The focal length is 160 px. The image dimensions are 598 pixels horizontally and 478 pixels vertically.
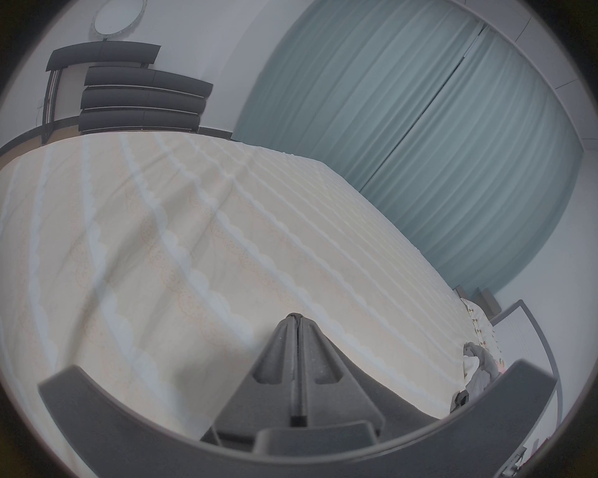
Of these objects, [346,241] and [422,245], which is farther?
[422,245]

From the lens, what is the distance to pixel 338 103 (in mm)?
1111

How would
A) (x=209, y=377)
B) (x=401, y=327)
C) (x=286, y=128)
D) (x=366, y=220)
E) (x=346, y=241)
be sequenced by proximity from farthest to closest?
(x=286, y=128) → (x=366, y=220) → (x=346, y=241) → (x=401, y=327) → (x=209, y=377)

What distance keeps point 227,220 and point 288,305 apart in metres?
0.131

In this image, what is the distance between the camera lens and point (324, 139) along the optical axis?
1.281 meters

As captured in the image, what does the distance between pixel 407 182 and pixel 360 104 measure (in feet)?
2.439

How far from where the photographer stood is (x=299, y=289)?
0.615ft

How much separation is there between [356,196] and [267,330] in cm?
83.5

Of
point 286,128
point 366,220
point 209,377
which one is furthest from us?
point 286,128

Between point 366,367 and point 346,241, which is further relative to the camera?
point 346,241

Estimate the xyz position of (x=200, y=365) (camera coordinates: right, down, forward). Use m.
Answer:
(-0.070, 0.091, 0.086)

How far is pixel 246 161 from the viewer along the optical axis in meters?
0.372

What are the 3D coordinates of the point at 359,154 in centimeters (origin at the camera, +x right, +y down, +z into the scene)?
(49.8, -69.6, 118.5)

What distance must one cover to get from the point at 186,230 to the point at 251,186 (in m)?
0.171

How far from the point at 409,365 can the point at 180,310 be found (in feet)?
1.038

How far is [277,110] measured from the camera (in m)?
1.384

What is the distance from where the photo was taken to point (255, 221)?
0.232m

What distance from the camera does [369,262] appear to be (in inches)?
13.55

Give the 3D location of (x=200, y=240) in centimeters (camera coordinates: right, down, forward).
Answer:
(-10.5, 0.2, 15.8)

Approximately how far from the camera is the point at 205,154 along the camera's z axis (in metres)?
0.291

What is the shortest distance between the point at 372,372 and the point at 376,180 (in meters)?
1.328

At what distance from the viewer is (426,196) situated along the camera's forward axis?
1028mm
